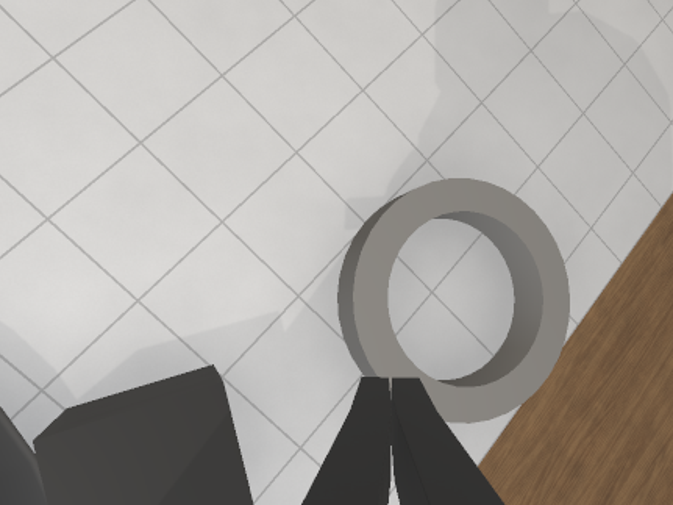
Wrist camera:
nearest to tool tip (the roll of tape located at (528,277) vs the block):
The block
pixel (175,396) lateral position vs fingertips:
6.5 cm left
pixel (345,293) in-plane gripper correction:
1.6 cm left, 1.6 cm up
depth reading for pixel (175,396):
17.4 cm
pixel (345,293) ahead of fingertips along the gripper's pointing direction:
9.0 cm
